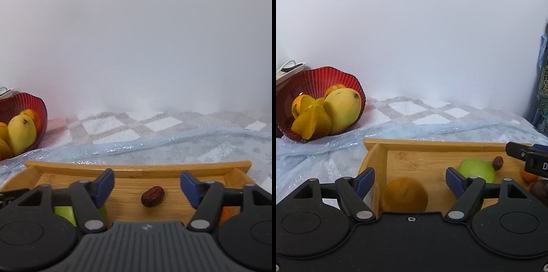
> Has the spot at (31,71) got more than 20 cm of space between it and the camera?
Yes.
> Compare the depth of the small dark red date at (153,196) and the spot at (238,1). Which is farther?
The spot at (238,1).
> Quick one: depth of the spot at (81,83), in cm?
52.6 cm.
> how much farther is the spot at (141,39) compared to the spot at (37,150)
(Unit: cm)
10.4 cm.
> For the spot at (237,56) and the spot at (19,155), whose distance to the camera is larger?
The spot at (237,56).
